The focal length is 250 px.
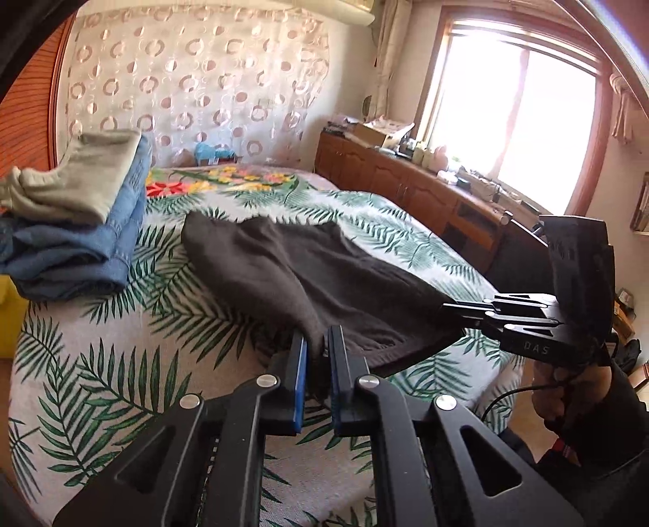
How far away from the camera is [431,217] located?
53.98 inches

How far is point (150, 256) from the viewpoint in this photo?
24.3 centimetres

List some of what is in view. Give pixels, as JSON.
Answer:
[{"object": "dark brown-grey soft knit pants", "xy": [292, 280]}, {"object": "bright window", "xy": [515, 109]}]

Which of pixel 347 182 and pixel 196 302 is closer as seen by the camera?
pixel 196 302

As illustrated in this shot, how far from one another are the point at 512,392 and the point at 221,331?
12.05 inches

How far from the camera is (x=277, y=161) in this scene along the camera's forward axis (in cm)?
203.8

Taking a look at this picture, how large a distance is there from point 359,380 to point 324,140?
2345 millimetres

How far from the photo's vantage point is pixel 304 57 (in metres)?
1.504

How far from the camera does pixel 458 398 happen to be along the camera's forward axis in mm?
190

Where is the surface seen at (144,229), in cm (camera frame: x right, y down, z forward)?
(-23.8, -6.0, 28.0)

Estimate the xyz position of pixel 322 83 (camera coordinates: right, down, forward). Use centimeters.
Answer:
(3.9, -166.4, 174.8)

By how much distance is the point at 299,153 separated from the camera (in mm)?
2094

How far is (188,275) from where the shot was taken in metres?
0.240

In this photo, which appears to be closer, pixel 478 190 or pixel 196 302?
pixel 196 302

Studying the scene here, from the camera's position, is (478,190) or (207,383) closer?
(207,383)

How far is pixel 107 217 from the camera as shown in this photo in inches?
6.66

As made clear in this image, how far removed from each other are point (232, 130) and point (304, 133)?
2.147ft

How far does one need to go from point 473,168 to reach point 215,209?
72.22 inches
